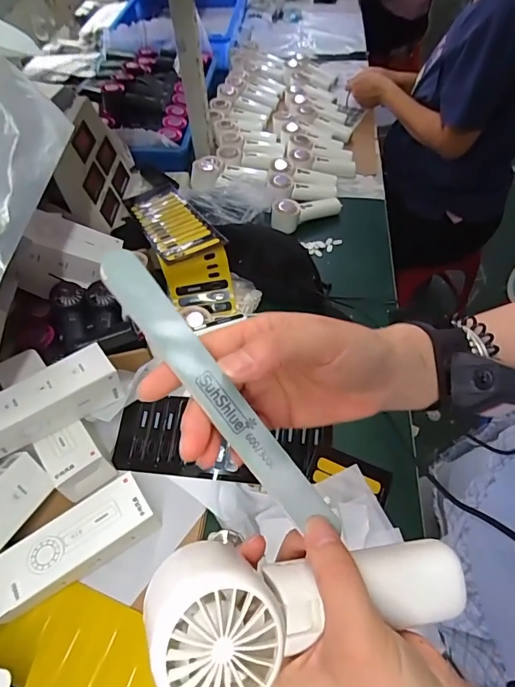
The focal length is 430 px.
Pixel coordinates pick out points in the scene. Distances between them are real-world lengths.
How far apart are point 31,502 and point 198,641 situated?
1.448ft

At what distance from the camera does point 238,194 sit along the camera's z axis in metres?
0.901

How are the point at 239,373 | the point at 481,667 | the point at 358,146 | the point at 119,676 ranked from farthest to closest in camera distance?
1. the point at 358,146
2. the point at 119,676
3. the point at 481,667
4. the point at 239,373

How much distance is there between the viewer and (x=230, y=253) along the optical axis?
0.768 meters

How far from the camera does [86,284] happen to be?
0.746 metres

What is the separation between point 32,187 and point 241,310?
541 millimetres

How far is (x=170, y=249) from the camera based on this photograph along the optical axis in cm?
72.8

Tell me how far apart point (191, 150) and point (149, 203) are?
9.13 inches

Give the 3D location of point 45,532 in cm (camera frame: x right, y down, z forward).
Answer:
(-24.4, 21.8, 49.8)

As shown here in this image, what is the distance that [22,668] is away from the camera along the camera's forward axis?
1.539 ft

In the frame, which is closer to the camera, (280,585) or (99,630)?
(280,585)

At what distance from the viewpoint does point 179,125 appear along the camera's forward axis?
103.2 centimetres

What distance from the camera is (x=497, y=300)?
5.796 feet

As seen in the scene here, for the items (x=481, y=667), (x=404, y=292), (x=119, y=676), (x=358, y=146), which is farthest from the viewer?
(x=404, y=292)

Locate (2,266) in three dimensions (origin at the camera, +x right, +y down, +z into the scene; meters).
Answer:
(-0.131, -0.040, 0.223)

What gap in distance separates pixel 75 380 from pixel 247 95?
3.199 ft

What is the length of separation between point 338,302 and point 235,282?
0.188 meters

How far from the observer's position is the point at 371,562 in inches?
8.44

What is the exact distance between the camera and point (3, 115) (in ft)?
0.774

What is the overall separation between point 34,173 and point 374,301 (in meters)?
0.658

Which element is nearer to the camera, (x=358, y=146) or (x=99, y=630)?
(x=99, y=630)

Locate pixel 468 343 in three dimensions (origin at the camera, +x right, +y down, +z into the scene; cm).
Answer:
(13.7, 0.0, 28.2)

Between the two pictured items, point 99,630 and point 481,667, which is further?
point 99,630
